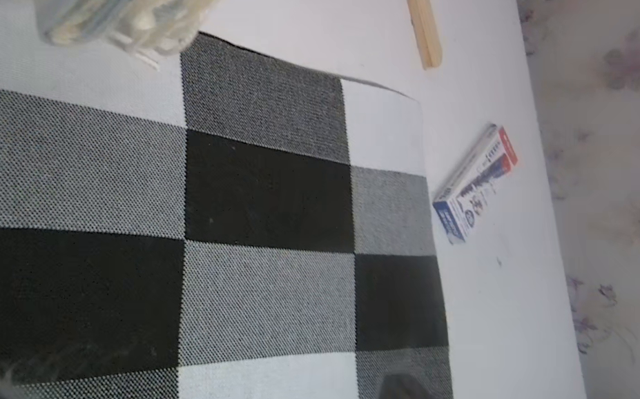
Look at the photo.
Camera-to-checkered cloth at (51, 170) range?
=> About 9.5 inches
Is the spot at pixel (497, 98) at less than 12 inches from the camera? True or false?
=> False
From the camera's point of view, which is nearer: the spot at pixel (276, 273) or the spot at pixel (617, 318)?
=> The spot at pixel (276, 273)
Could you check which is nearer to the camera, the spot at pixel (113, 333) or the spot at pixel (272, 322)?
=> The spot at pixel (113, 333)
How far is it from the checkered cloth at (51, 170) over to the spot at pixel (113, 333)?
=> About 3.8 inches
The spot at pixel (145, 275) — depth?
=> About 10.9 inches
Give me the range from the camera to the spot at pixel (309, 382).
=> About 14.5 inches
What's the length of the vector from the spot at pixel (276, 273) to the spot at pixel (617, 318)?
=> About 24.6 inches
